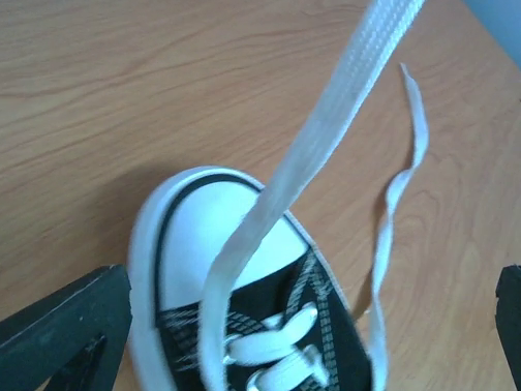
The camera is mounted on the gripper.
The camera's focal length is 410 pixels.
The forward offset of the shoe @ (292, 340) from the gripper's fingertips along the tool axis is 4 centimeters.
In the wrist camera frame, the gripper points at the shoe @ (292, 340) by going down.
